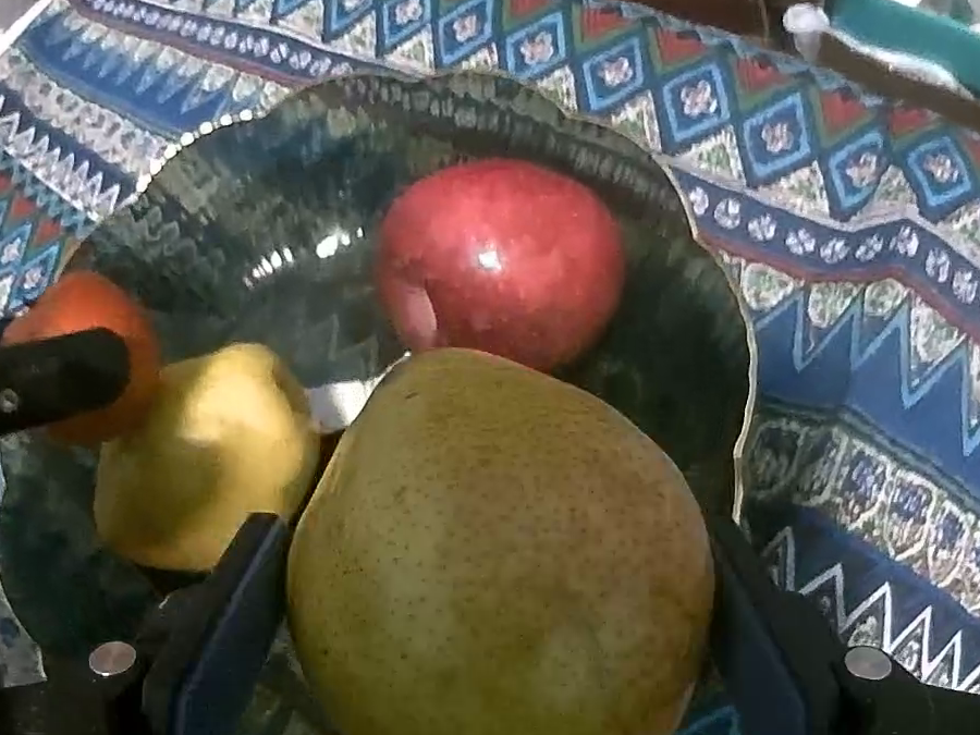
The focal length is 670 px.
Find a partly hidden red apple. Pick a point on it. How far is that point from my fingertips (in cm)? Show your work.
Where the fingertips would meet: pixel (493, 540), depth ≈ 12.9 cm
Partly hidden red apple: pixel (501, 257), depth ≈ 17.0 cm
Forward = object depth − fingertip depth = 17.0 − 12.9 = 4.1 cm
Right of the fingertips ≈ 0.2 cm
Down from the fingertips ≈ -6.1 cm
Straight-line distance = √(forward² + right² + down²) = √(4.1² + 0.2² + (-6.1)²) = 7.4 cm
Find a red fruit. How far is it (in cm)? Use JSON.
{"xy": [83, 302], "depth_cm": 14.6}
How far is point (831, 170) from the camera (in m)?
0.220
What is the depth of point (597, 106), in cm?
25.1
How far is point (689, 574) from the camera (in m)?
0.092
